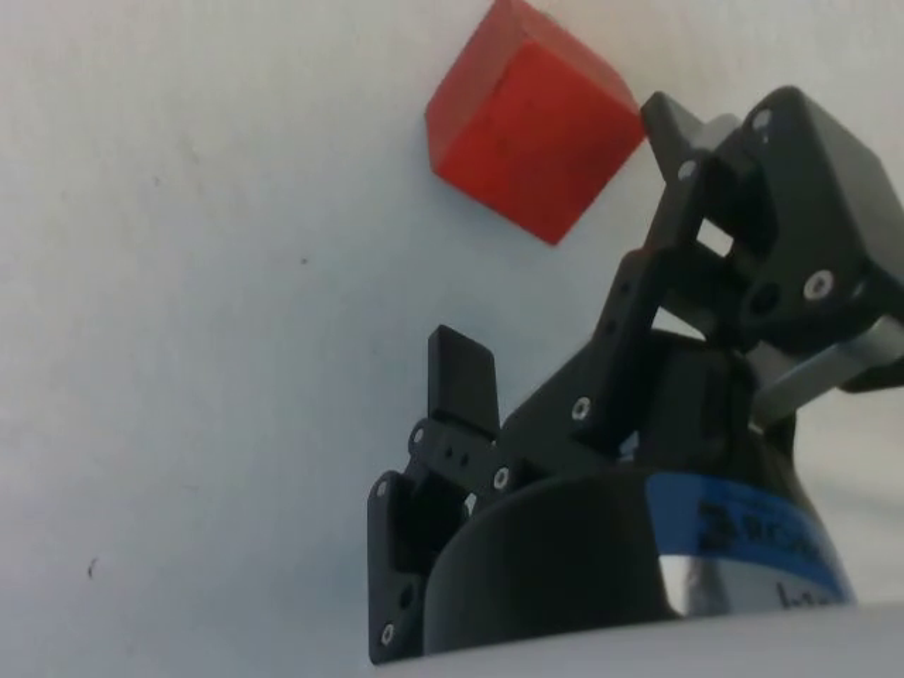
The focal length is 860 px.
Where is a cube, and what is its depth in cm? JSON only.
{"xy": [531, 119], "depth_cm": 25.2}
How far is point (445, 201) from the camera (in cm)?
32.4
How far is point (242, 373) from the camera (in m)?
0.367
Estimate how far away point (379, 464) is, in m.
0.405
